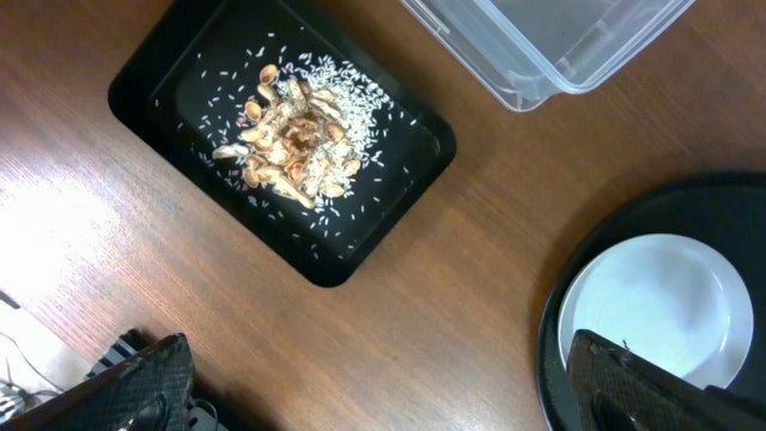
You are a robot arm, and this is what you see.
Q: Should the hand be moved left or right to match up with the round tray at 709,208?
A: To grasp the round tray at 709,208, the jaws have to slide right.
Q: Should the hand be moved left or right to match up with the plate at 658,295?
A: To grasp the plate at 658,295, the jaws have to slide right.
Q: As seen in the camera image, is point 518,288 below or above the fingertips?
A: Point 518,288 appears above the fingertips in the camera image.
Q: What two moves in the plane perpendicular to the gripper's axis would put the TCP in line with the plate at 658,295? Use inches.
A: Aligning the claw with the plate at 658,295 in gripper coordinates takes 10.8 inches to the right and 6.6 inches down.
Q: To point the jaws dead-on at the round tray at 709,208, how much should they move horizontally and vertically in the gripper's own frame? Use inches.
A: Aligning the claw with the round tray at 709,208 in the gripper's own frame takes 12.5 inches to the right and 3.4 inches down.
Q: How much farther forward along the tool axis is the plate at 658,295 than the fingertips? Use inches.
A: The plate at 658,295 lies ahead of the gripper tips, along the gripper axis, by 9.5 inches.
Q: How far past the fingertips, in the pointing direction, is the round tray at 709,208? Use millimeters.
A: The gripper's remaining advance to be level with the round tray at 709,208 is 273 millimeters.
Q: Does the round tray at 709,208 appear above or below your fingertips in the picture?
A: The round tray at 709,208 appears above the fingertips in the picture.
